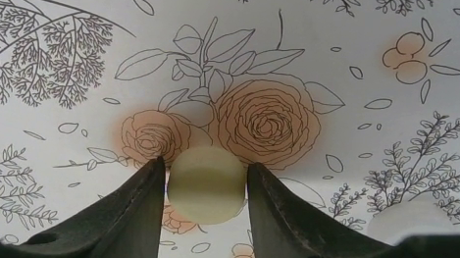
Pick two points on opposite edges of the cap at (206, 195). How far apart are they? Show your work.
True span ~ 3.1 cm
Opposite edges: (206, 145), (206, 224)
Span in the image = 224 - 145 = 79 px
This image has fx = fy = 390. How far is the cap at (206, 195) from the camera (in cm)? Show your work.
Distance = focal length * true span / span in the image = 390 * 3.1 / 79 = 15.3 cm
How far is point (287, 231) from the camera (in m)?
0.081
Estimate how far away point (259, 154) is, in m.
0.146
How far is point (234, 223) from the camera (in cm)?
16.4
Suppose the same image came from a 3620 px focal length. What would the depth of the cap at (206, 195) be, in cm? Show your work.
Distance = focal length * true span / span in the image = 3620 * 3.1 / 79 = 142.1 cm
